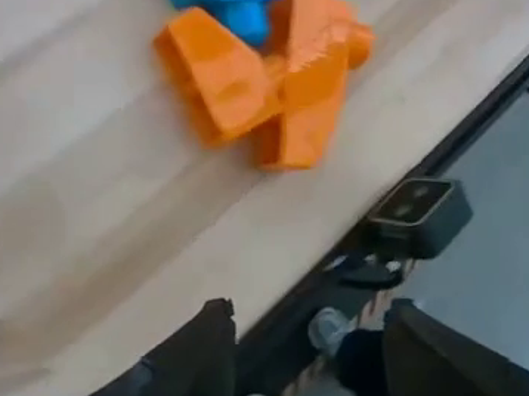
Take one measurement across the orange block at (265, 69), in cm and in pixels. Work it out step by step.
Actual span ≈ 10.0 cm
Edge pixels: (167, 24), (342, 104)
Span in pixels = sqrt((342 - 167)^2 + (104 - 24)^2) = 192 px
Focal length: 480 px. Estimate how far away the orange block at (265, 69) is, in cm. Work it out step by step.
Distance = focal length * actual span / span in pixels = 480 * 10.0 / 192 = 25.0 cm
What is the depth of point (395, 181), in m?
0.324
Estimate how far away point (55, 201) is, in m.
0.232
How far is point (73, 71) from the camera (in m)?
0.232
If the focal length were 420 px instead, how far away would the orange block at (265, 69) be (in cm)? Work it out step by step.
Distance = focal length * actual span / span in pixels = 420 * 10.0 / 192 = 21.9 cm
